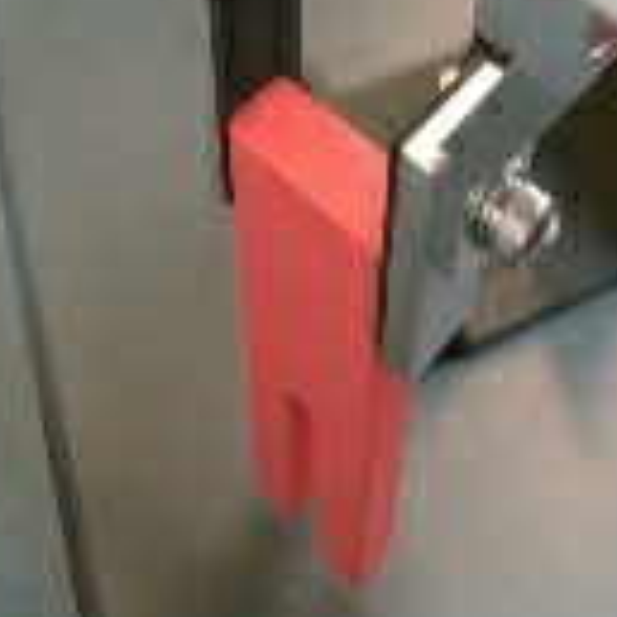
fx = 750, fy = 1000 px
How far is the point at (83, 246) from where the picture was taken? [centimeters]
Around 30.6 cm
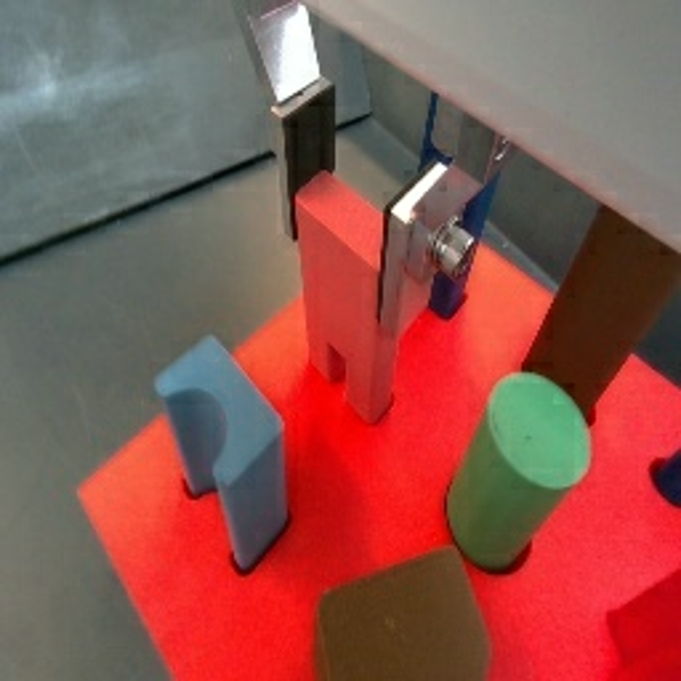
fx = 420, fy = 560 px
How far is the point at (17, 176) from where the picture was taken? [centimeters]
Around 29.1 cm
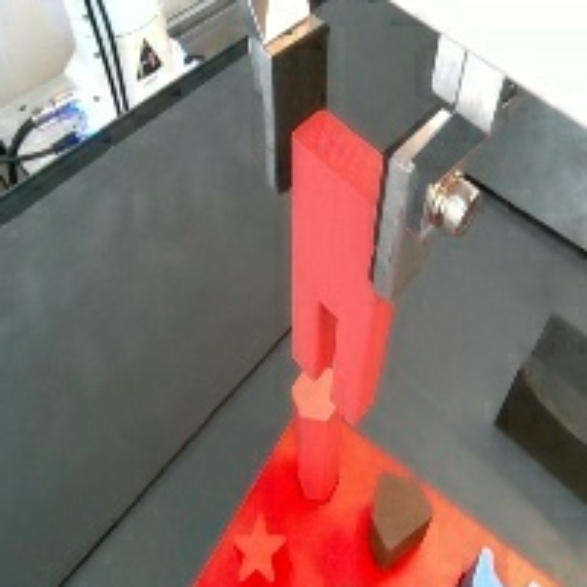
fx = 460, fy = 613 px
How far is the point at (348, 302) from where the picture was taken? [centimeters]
Around 16.3 cm
